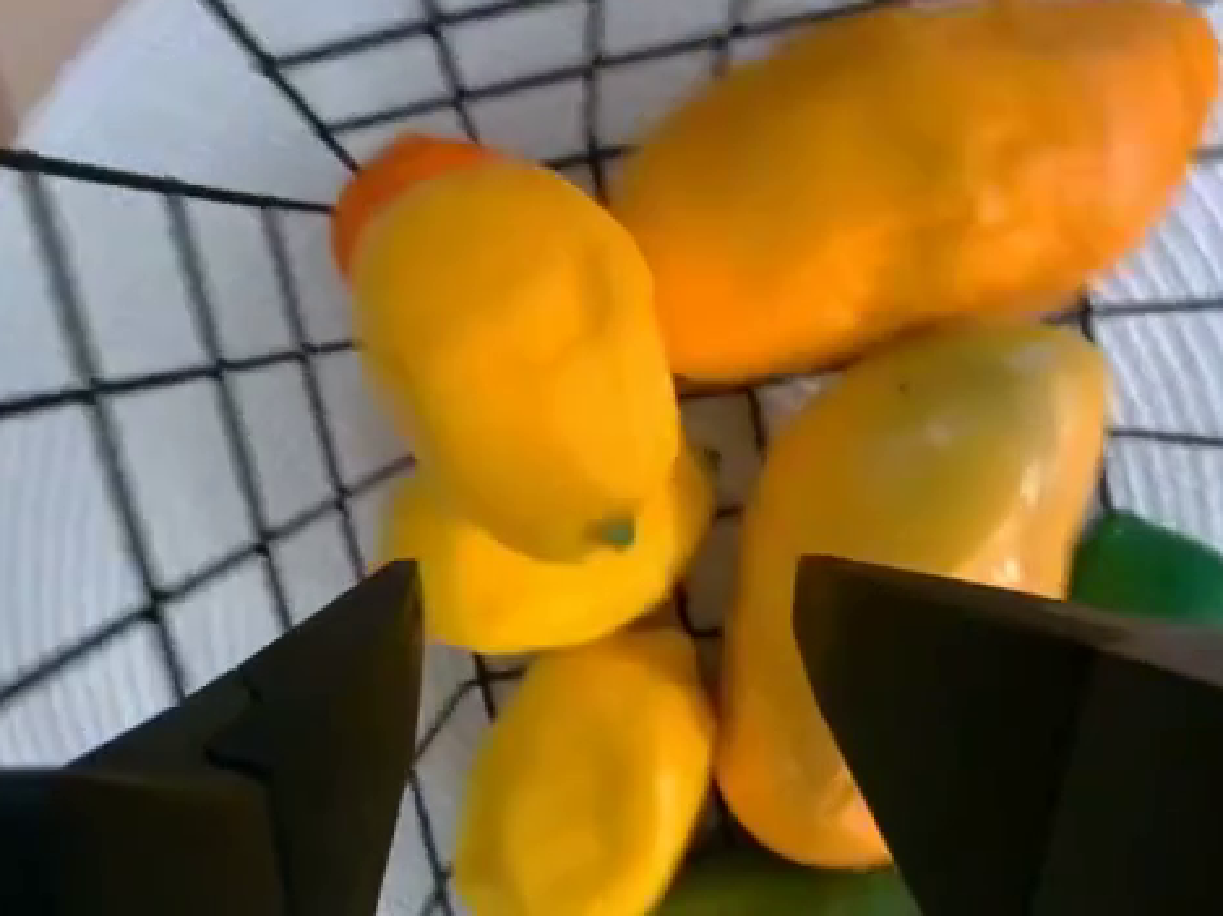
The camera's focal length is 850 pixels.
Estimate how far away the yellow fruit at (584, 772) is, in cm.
17.1
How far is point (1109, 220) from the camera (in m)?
0.143
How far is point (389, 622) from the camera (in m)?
0.086
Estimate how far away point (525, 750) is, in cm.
16.9
